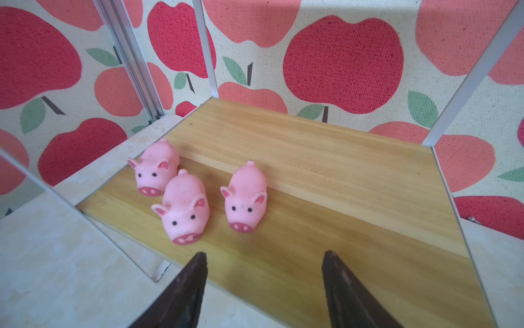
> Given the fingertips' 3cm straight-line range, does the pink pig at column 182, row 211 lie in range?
no
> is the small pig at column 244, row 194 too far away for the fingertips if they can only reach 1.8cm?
yes
